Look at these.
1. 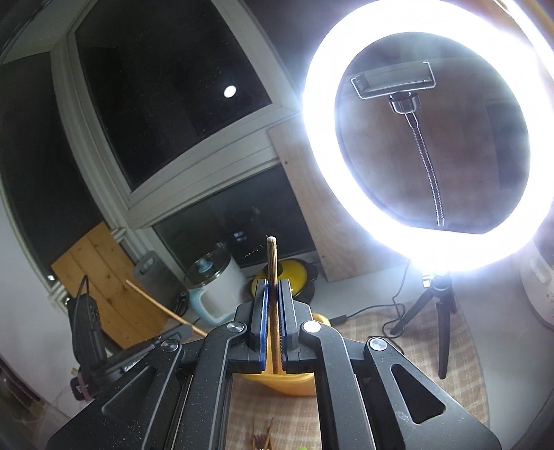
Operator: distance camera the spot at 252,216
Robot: 640 mm.
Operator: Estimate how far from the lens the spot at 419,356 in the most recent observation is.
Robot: 257 mm.
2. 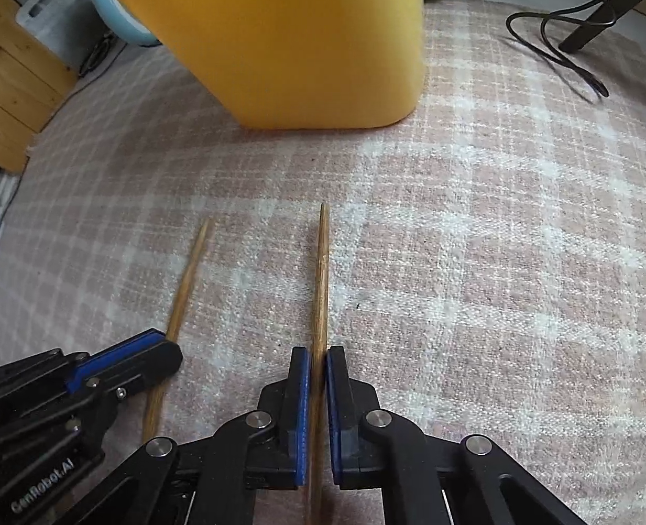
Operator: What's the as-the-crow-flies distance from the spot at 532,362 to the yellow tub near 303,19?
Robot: 158 mm.
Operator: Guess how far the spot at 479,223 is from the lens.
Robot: 129 mm.
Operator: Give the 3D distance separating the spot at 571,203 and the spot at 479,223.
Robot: 51 mm.
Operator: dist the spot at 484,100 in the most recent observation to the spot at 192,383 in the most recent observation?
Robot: 217 mm.
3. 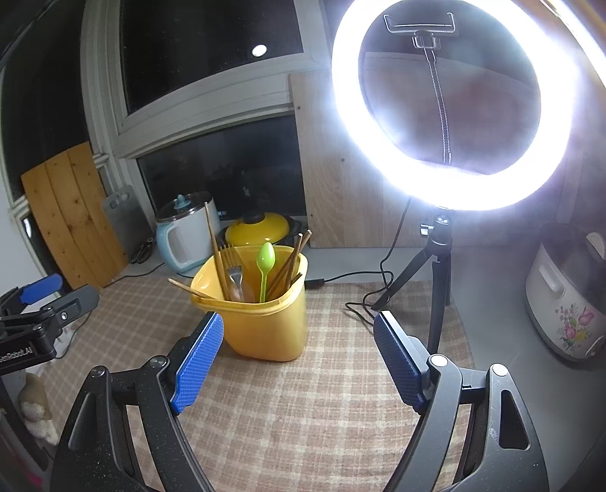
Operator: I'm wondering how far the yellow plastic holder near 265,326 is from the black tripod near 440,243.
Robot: 221 mm.
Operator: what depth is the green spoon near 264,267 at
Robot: 306 mm.
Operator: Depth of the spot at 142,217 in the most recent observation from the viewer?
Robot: 699 mm.
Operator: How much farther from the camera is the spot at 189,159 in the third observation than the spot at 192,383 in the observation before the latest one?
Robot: 466 mm.
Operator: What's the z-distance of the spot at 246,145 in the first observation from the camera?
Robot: 463 mm.
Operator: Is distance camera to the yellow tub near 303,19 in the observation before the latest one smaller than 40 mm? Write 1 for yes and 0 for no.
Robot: 0
